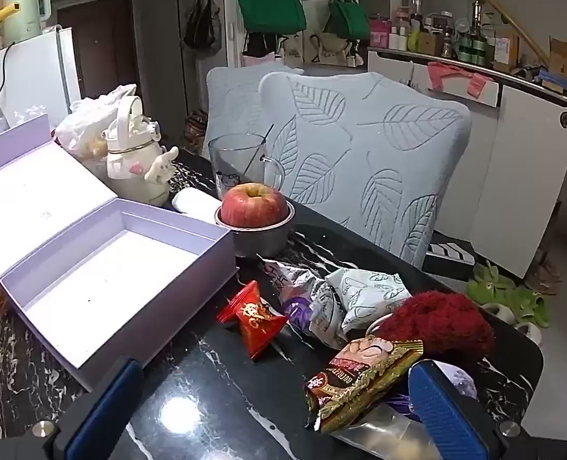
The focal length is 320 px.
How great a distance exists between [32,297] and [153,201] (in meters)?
0.247

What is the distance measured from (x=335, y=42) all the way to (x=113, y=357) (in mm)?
2633

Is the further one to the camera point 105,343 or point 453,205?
point 453,205

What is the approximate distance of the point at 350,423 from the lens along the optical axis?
0.610ft

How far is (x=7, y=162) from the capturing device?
39.4 centimetres

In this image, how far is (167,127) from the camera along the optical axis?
11.308ft

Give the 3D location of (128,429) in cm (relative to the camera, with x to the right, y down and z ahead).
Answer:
(-12.9, 16.2, 20.5)

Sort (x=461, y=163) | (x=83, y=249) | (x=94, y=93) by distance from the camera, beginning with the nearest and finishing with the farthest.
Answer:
1. (x=83, y=249)
2. (x=461, y=163)
3. (x=94, y=93)

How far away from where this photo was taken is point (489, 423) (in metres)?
0.060

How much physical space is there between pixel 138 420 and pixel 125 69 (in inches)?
159.26

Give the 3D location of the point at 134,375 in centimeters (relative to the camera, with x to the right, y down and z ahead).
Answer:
(-4.9, 4.6, 8.8)

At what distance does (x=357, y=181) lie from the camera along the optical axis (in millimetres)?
569

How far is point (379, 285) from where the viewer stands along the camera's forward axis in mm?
299

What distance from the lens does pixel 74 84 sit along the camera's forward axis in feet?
2.795

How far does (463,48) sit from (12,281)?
5.920ft

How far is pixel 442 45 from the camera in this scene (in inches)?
52.12

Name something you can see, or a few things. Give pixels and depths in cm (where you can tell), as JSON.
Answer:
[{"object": "white fridge", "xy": [12, 80]}, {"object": "leaf-patterned covered chair", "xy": [369, 164], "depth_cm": 55.4}, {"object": "black marble table", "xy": [222, 436], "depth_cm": 20.9}]

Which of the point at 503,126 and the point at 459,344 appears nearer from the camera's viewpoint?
the point at 459,344
